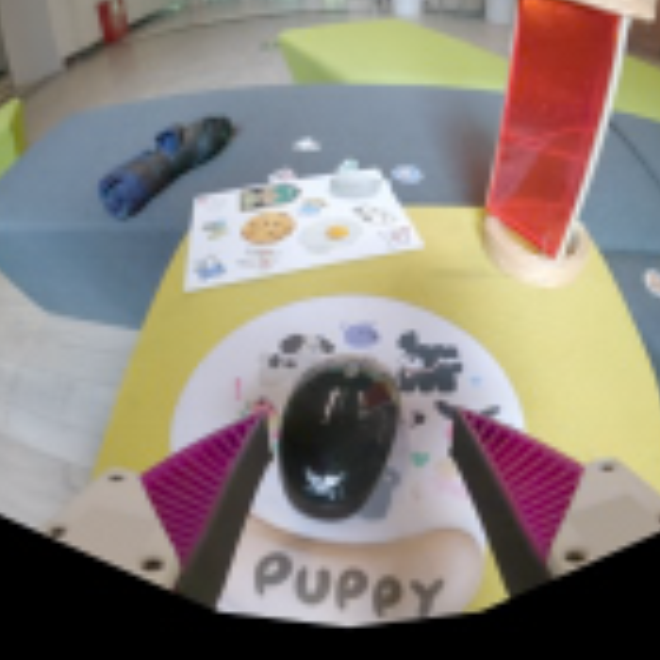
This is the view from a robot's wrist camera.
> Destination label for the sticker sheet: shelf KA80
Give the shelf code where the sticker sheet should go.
KA80
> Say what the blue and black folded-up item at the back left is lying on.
The blue-grey padded surface.
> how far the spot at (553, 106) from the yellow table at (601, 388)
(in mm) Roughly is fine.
208mm
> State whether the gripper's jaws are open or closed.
Open.
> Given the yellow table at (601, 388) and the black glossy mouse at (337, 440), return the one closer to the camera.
the black glossy mouse
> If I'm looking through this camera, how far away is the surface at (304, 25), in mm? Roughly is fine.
2875mm
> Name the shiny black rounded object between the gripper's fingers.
It looks like a computer mouse.
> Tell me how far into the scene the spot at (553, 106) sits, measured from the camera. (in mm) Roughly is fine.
221mm
